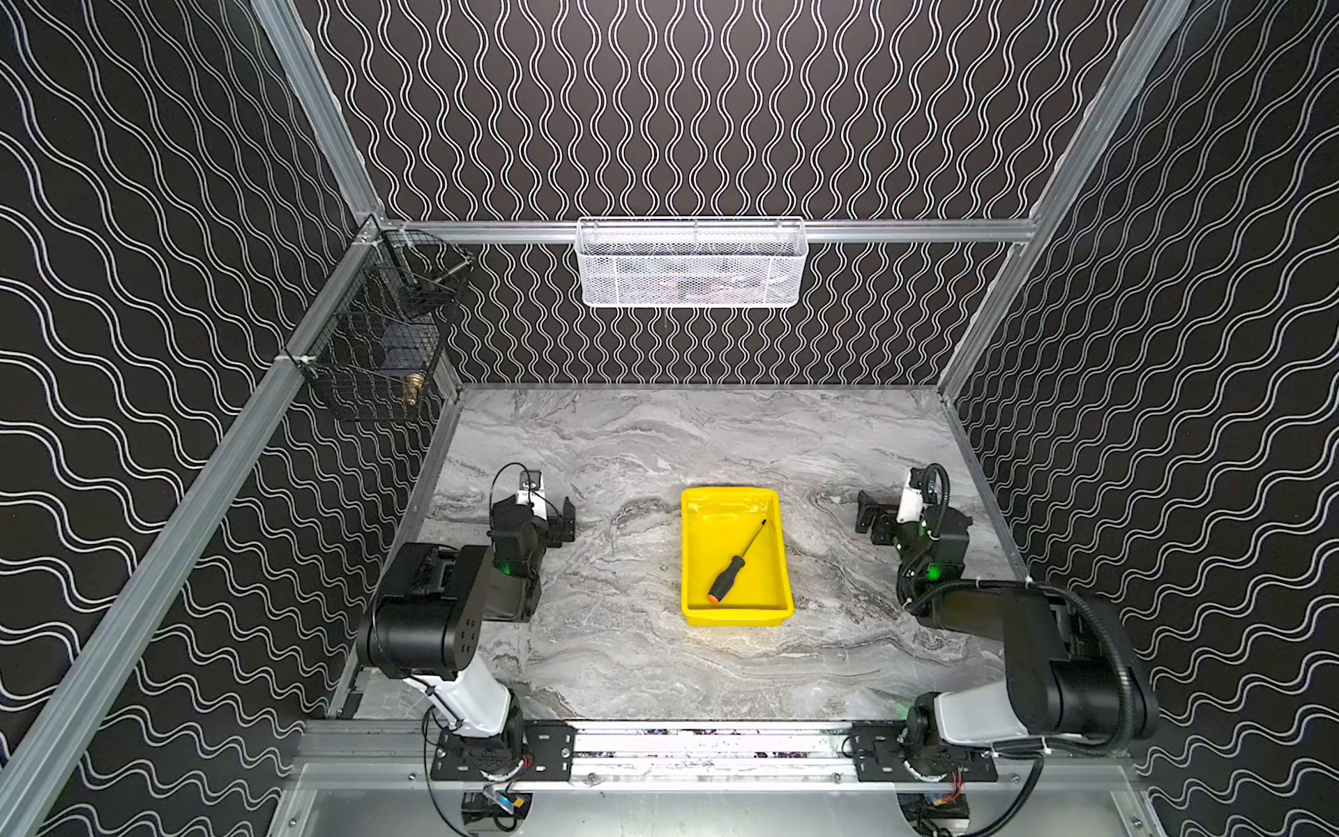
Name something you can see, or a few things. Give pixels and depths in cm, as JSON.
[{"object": "black orange screwdriver", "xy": [722, 584], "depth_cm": 89.7}, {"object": "clear wire mesh basket", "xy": [655, 257], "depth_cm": 60.9}, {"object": "black wire basket", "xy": [376, 354], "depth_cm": 95.3}, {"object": "yellow plastic bin", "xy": [734, 566], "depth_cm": 93.1}]
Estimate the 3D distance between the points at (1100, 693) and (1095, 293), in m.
0.670
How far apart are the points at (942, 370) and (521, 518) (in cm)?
102.0
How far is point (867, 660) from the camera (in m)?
0.847
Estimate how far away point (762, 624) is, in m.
0.880
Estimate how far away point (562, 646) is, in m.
0.860
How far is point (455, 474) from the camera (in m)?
1.077
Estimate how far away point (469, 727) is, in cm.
61.8
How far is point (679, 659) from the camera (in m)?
0.848
